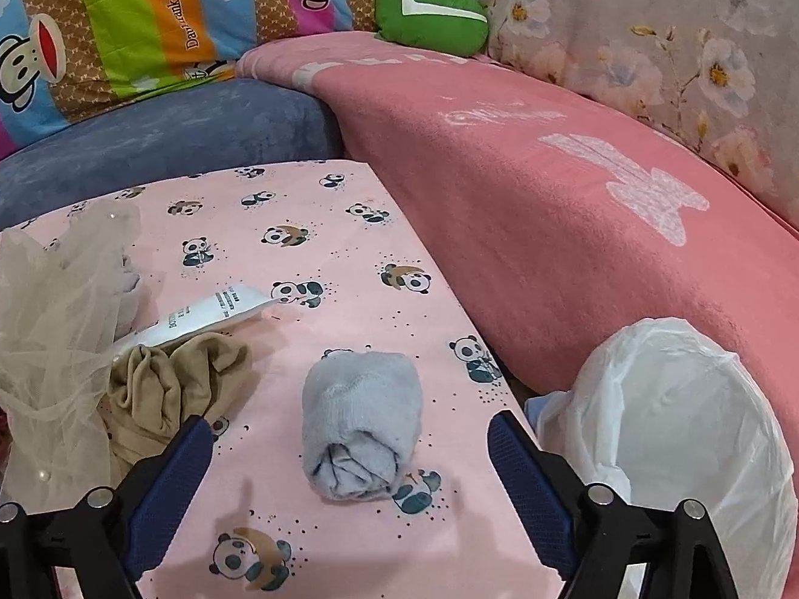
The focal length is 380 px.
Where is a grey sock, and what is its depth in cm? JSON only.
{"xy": [361, 402], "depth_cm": 13.3}
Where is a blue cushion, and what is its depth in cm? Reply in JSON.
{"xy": [229, 123], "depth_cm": 56.0}
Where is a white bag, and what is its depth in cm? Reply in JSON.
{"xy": [663, 418], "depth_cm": 24.9}
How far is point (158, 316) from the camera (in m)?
0.228
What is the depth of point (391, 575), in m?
0.133
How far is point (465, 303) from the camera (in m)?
0.476
